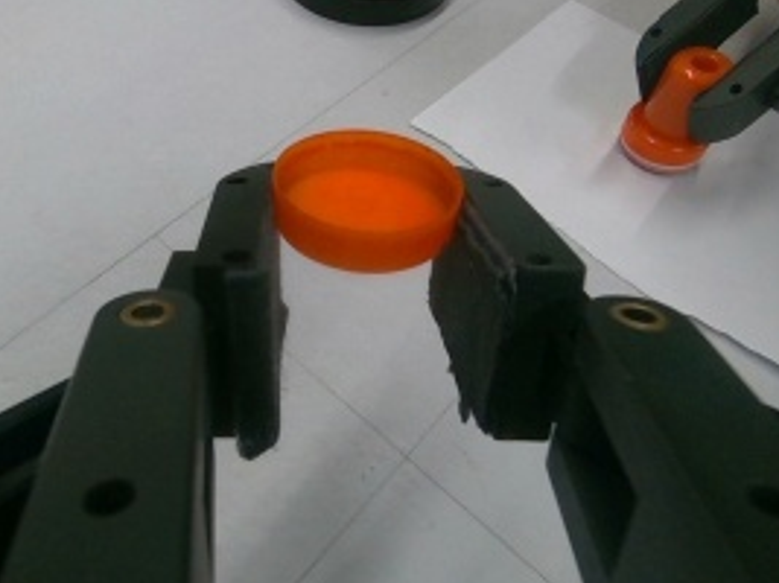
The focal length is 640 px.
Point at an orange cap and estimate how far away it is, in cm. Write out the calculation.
Pixel: (657, 141)
Edges: (653, 170), (692, 48)
Apparent size = √((692 − 653)² + (170 − 48)²) = 128 px
True size ≈ 3.7 cm
Depth = focal length × true size / apparent size = 640 × 3.7 / 128 = 18.5 cm
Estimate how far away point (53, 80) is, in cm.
21.5
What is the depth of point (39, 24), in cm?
23.0
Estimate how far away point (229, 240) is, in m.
0.086
